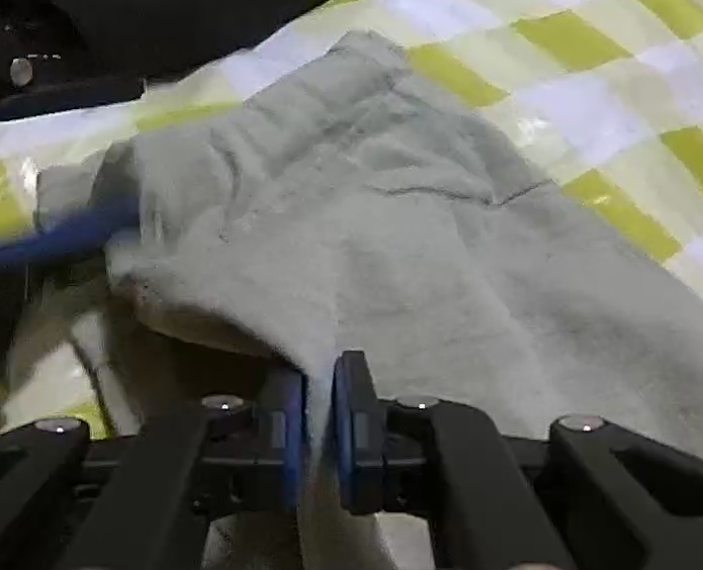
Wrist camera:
How far off is pixel (158, 36) from whoever took this picture? Roughly is fine. Don't use digits.

Thirty-one centimetres.

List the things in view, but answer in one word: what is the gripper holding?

Fabric

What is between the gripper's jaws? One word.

Cloth

What's the depth of the checkered bed sheet at pixel (679, 36) in this frame? Roughly is fine. Don't use digits.

Forty-two centimetres.

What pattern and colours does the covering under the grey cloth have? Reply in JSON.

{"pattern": "checkered", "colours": ["yellow-green", "white"]}

